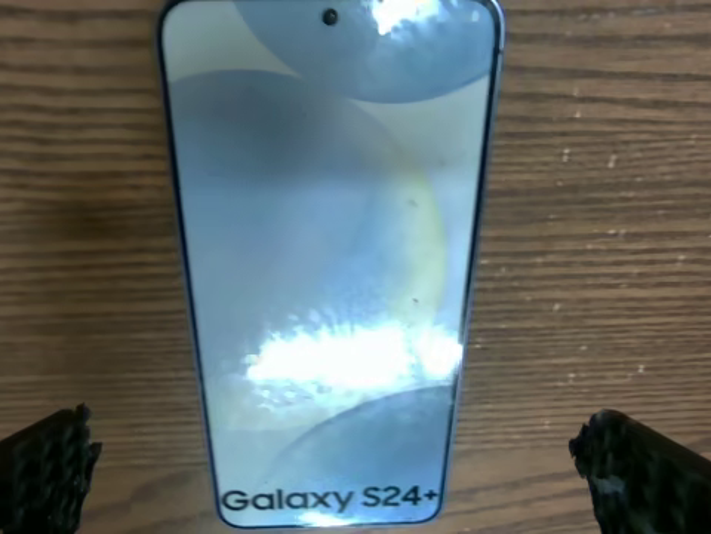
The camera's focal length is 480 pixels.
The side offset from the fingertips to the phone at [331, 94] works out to 0.003 m right.
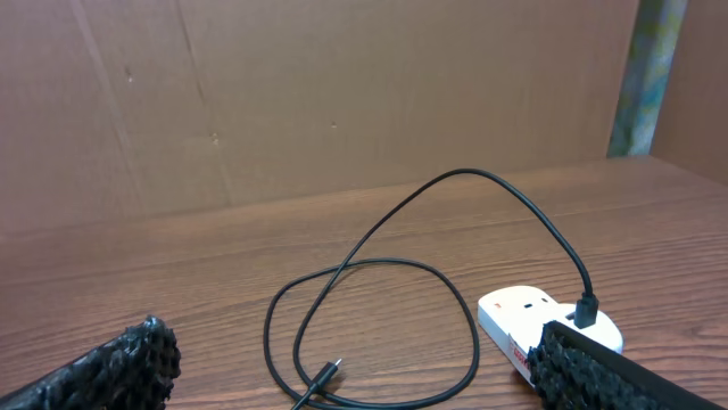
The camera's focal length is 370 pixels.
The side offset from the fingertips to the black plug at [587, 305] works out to 0.145 m right.
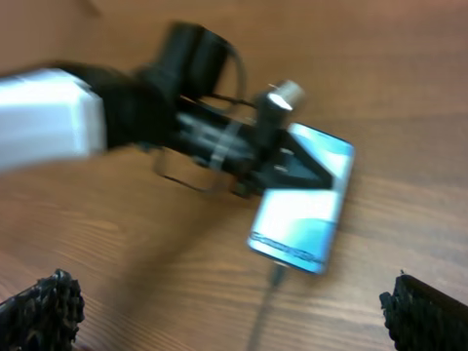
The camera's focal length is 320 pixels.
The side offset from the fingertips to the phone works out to 0.056 m right.
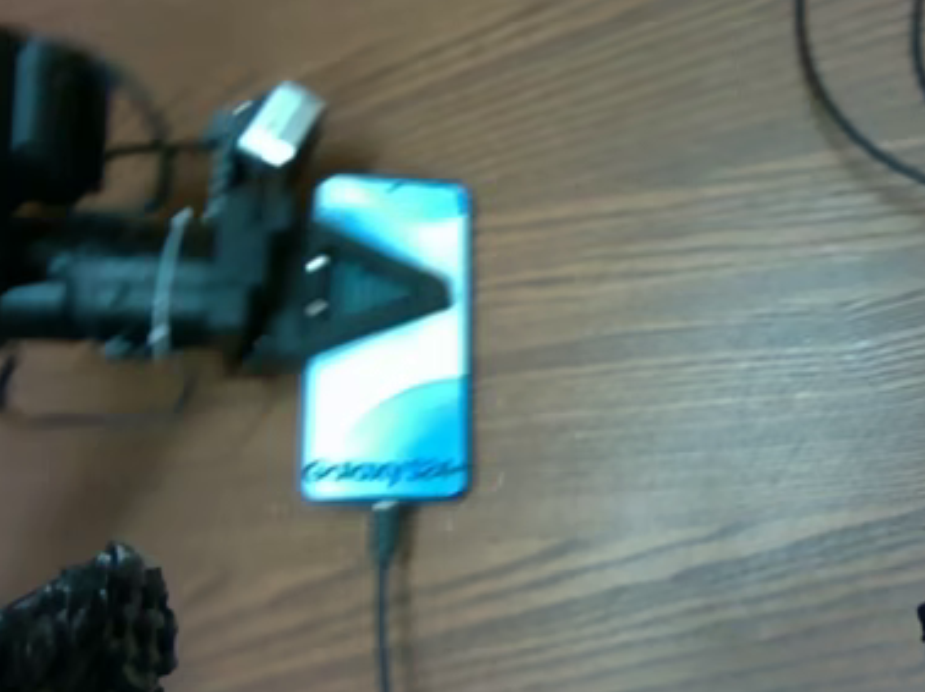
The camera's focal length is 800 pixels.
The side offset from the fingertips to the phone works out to 0.086 m left.
